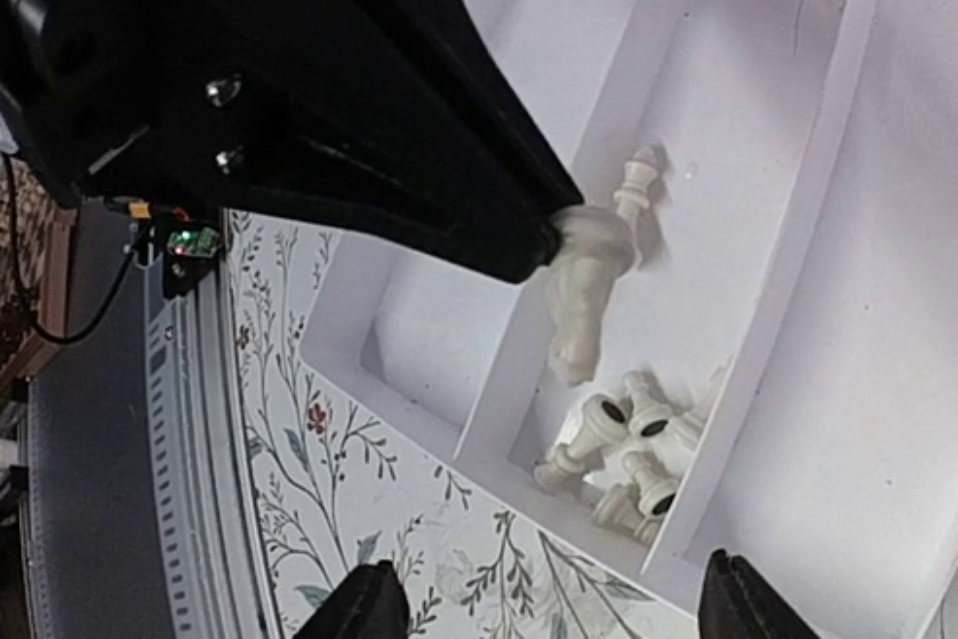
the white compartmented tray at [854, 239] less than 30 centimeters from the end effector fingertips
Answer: Yes.
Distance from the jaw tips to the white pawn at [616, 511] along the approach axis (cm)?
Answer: Approx. 9.1 centimeters.
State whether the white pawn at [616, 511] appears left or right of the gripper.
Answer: Going by the photo, right.
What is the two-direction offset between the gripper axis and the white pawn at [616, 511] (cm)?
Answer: It's 2.5 centimeters right and 8.0 centimeters down.
